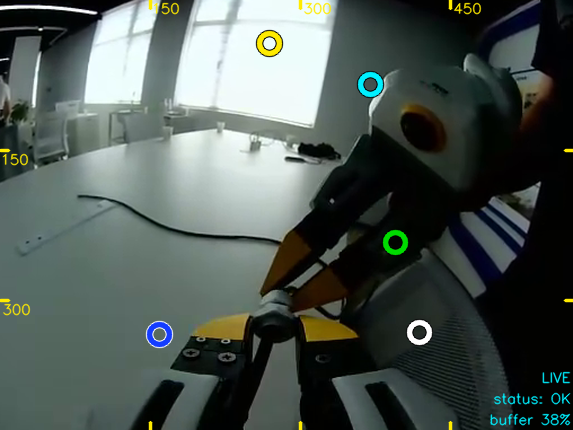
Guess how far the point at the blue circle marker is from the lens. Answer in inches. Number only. 10.1
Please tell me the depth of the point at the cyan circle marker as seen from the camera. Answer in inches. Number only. 79.0
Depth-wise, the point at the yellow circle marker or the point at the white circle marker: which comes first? point at the white circle marker
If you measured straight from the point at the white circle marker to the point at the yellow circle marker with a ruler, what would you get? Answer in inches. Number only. 113.2
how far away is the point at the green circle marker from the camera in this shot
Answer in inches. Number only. 5.3
